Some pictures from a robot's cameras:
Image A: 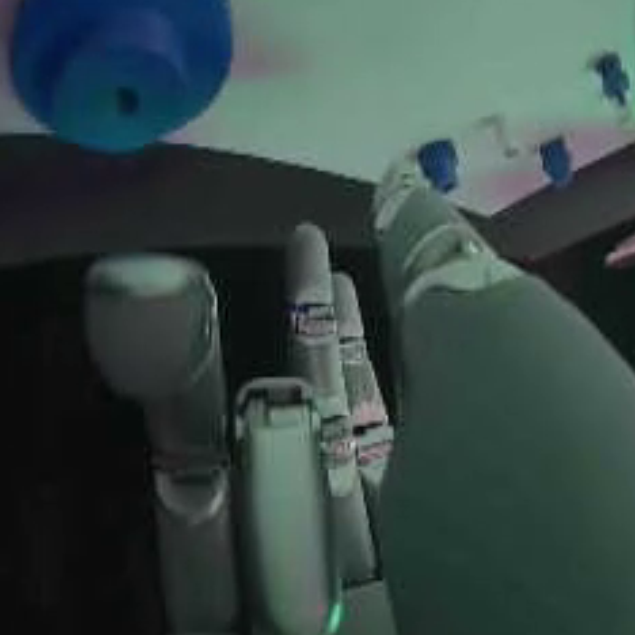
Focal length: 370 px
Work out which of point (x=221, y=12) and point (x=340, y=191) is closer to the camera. point (x=221, y=12)
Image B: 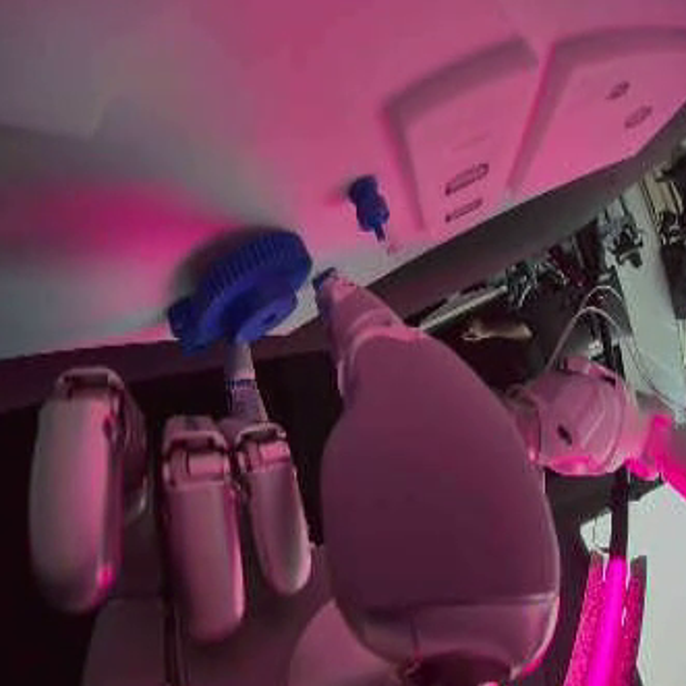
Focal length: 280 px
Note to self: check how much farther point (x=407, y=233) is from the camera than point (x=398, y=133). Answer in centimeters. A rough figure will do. 10 cm
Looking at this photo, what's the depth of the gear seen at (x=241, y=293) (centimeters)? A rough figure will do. 12 cm
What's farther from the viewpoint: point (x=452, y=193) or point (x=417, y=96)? point (x=452, y=193)
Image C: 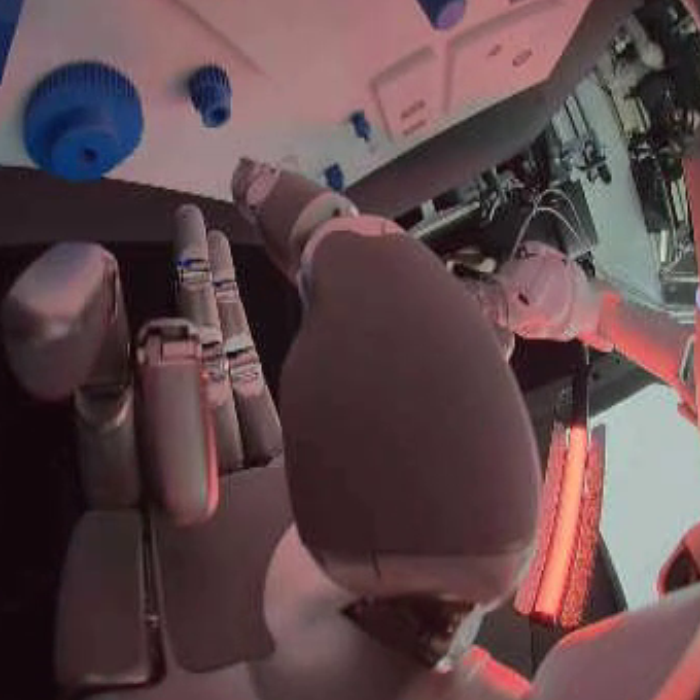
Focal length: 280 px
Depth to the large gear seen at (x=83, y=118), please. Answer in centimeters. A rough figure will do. 6 cm
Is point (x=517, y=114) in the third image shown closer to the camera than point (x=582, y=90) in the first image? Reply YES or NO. NO
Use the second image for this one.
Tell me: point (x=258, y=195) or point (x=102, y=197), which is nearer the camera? point (x=102, y=197)
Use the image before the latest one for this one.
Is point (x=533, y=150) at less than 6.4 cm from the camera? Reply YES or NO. NO
